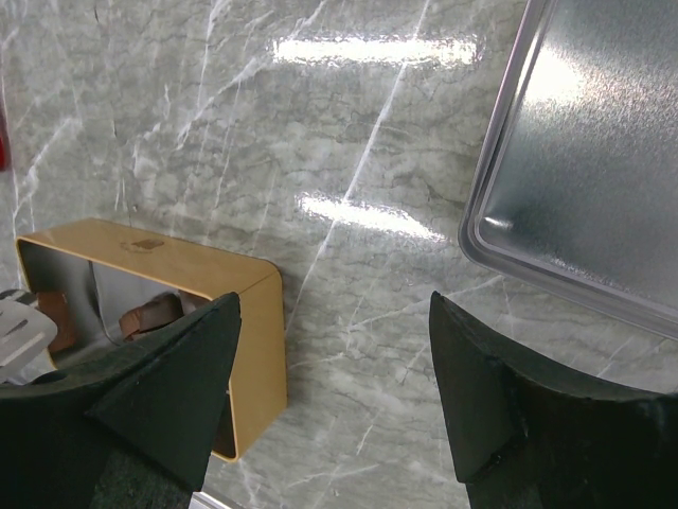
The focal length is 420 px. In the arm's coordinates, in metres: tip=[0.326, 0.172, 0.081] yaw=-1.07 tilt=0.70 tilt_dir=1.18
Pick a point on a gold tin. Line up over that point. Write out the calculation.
Gold tin: pixel (201, 278)
Spot straight below the gripper: (403, 247)
Gap right in the image ≈ -0.100 m
Gap up in the image ≈ -0.022 m
Image right, in the arm's axes = (cos(yaw), sin(yaw)) = (cos(-1.07), sin(-1.07)) = (0.480, -0.877)
Image up, in the arm's axes = (-sin(yaw), cos(yaw)) = (0.877, 0.480)
Move = gap right × image right + gap up × image up = -0.100 × (0.480, -0.877) + (-0.022) × (0.877, 0.480) = (-0.067, 0.077) m
Goal = tip + move = (0.326, 0.172) + (-0.067, 0.077) = (0.259, 0.249) m
Length of the move = √((-0.067)² + 0.077²) = 0.102 m
Lined up before moving (within 0.02 m)? 0.102 ≥ 0.02, so no
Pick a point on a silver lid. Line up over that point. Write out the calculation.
Silver lid: pixel (593, 159)
Spot straight below the gripper: (403, 247)
Gap right in the image ≈ 0.075 m
Gap up in the image ≈ 0.048 m
Image right, in the arm's axes = (cos(yaw), sin(yaw)) = (cos(-1.07), sin(-1.07)) = (0.480, -0.877)
Image up, in the arm's axes = (-sin(yaw), cos(yaw)) = (0.877, 0.480)
Move = gap right × image right + gap up × image up = 0.075 × (0.480, -0.877) + 0.048 × (0.877, 0.480) = (0.078, -0.043) m
Goal = tip + move = (0.326, 0.172) + (0.078, -0.043) = (0.404, 0.129) m
Length of the move = √(0.078² + (-0.043)²) = 0.089 m
Lined up before moving (within 0.02 m)? 0.089 ≥ 0.02, so no
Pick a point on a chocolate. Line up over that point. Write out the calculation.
Chocolate: pixel (148, 316)
Spot straight below the gripper: (403, 247)
Gap right in the image ≈ -0.162 m
Gap up in the image ≈ -0.064 m
Image right, in the arm's axes = (cos(yaw), sin(yaw)) = (cos(-1.07), sin(-1.07)) = (0.480, -0.877)
Image up, in the arm's axes = (-sin(yaw), cos(yaw)) = (0.877, 0.480)
Move = gap right × image right + gap up × image up = -0.162 × (0.480, -0.877) + (-0.064) × (0.877, 0.480) = (-0.134, 0.111) m
Goal = tip + move = (0.326, 0.172) + (-0.134, 0.111) = (0.192, 0.283) m
Length of the move = √((-0.134)² + 0.111²) = 0.174 m
Lined up before moving (within 0.02 m)? 0.174 ≥ 0.02, so no
